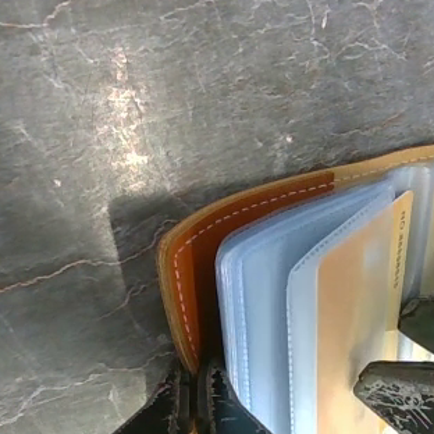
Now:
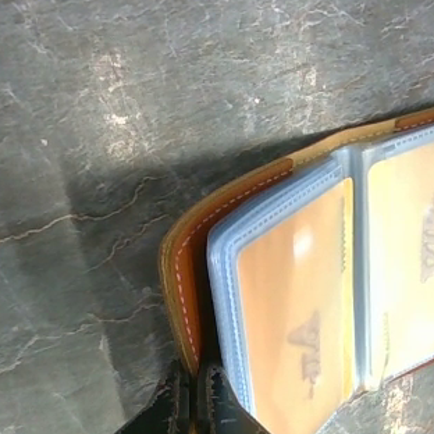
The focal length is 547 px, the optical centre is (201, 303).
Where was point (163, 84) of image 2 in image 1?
[189, 121]
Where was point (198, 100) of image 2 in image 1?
[226, 139]
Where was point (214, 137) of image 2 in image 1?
[242, 177]
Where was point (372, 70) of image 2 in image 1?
[411, 107]
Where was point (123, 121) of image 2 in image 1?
[144, 161]
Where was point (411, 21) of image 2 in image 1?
out of view
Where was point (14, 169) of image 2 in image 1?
[24, 211]
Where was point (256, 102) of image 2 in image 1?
[288, 140]
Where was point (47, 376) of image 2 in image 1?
[52, 427]
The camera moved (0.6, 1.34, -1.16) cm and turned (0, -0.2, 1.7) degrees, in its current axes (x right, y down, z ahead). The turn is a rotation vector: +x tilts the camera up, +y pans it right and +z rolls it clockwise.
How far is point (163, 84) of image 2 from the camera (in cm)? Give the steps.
Match in image 1: (189, 121)
Lens distortion: small
Without the rotation = (189, 121) rotated by (0, 0.2, -1.7) degrees = (186, 121)
Shift in y = 121 - 84 = 37 px
Pixels from centre = 121 - 303 = -182 px
Depth = (focal length * move down - pixels from centre * move ahead) / shift = (547 * 1.34 - (-182) * (-1.16)) / 37 = (732.98 - 211.12) / 37 = 521.86 / 37 = 14.1 cm
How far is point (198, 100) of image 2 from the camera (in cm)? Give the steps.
Match in image 1: (226, 139)
Lens distortion: small
Without the rotation = (226, 139) rotated by (0, 0.2, -1.7) degrees = (223, 138)
Shift in y = 138 - 100 = 38 px
Pixels from centre = 138 - 303 = -165 px
Depth = (focal length * move down - pixels from centre * move ahead) / shift = (547 * 1.34 - (-165) * (-1.16)) / 38 = (732.98 - 191.4) / 38 = 541.58 / 38 = 14.3 cm
